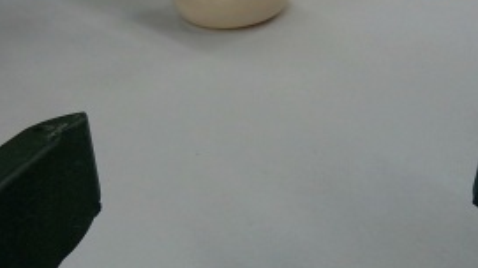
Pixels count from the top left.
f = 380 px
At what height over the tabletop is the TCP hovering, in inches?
About 2.4 inches
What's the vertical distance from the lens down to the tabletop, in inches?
About 5.4 inches
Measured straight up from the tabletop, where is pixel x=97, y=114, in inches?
About 0.0 inches
